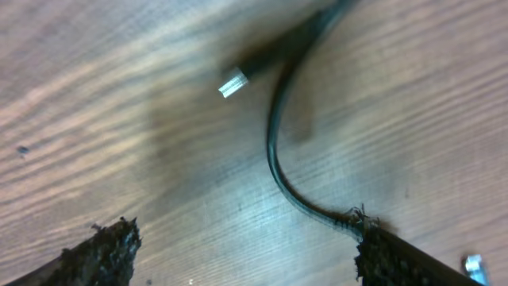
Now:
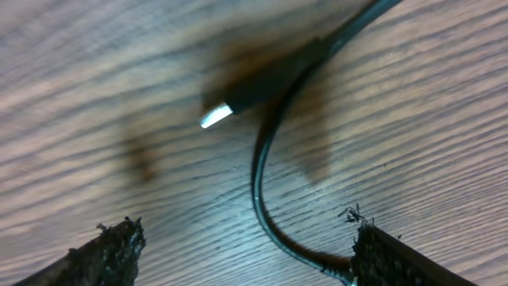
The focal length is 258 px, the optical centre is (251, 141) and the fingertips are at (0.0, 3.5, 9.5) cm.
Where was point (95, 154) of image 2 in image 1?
[133, 125]
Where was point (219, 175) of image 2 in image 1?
[238, 143]
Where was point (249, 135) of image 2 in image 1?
[262, 104]
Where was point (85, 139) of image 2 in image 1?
[123, 113]
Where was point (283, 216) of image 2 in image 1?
[298, 179]
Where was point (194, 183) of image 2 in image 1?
[217, 150]
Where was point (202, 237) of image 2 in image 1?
[226, 200]
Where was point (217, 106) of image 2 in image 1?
[234, 77]
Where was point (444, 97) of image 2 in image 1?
[444, 60]
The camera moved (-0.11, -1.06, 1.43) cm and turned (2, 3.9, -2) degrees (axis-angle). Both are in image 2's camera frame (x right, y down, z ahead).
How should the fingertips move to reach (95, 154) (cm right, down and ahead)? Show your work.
Same point in image 1: (133, 125)
Lens distortion: small
Corrected for the turn = (133, 125) rotated by (-2, -3.9, 2) degrees = (112, 129)
Shift in y = 129 - 154 = -25 px
Pixels from centre = 129 - 141 = -12 px
Depth = (focal length * move down - pixels from centre * move ahead) / shift = (258 * (-1.06) - (-12) * 1.43) / (-25) = (-273.48 - (-17.16)) / (-25) = -256.32 / (-25) = 10.3 cm
Right of the camera = (x - centre x) * depth / focal length = (95 - 251) * 10.3 / 258 = -6.2 cm
Down from the camera = (y - centre y) * depth / focal length = (154 - 141) * 10.3 / 258 = 0.5 cm
Offset = (right, down, depth) - fingertips = (-6.2, 0.5, 10.3) - (0.0, 3.5, 9.5) = (-6.2, -3.0, 0.8) cm
If I closed now, would that point be between the fingertips? no
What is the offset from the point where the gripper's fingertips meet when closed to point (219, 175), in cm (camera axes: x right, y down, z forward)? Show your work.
Same point in image 1: (238, 143)
Lens distortion: small
Corrected for the turn = (238, 143) rotated by (-2, -3.9, 2) degrees = (220, 151)
Shift in y = 151 - 175 = -24 px
Pixels from centre = 151 - 141 = 10 px
Depth = (focal length * move down - pixels from centre * move ahead) / shift = (258 * (-1.06) - 10 * 1.43) / (-24) = (-273.48 - 14.3) / (-24) = -287.78 / (-24) = 12.0 cm
Right of the camera = (x - centre x) * depth / focal length = (219 - 251) * 12.0 / 258 = -1.5 cm
Down from the camera = (y - centre y) * depth / focal length = (175 - 141) * 12.0 / 258 = 1.6 cm
Offset = (right, down, depth) - fingertips = (-1.5, 1.6, 12.0) - (0.0, 3.5, 9.5) = (-1.5, -1.9, 2.5) cm
If I closed now, would that point be between the fingertips? no
